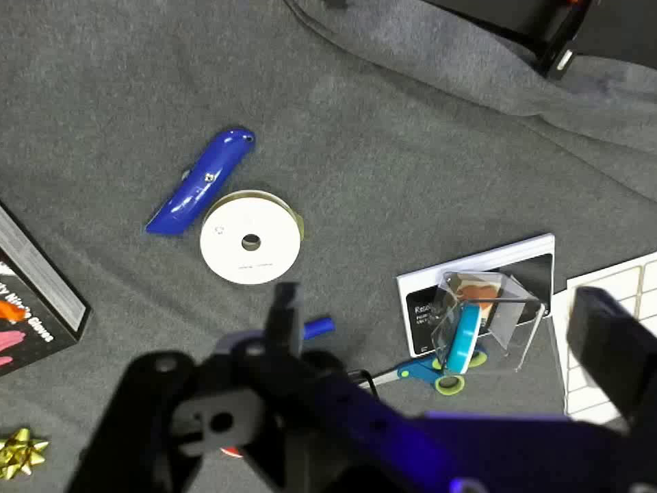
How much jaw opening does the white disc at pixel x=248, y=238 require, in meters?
around 0.102 m
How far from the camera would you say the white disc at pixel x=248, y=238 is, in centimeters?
around 52.1 cm
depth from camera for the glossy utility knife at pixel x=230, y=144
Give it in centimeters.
around 47.5 cm
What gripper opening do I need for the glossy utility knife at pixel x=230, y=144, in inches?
around 1.3 in
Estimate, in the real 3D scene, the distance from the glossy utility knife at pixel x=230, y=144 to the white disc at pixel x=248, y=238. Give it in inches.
around 3.9 in
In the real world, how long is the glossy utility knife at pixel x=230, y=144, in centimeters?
around 13.5 cm
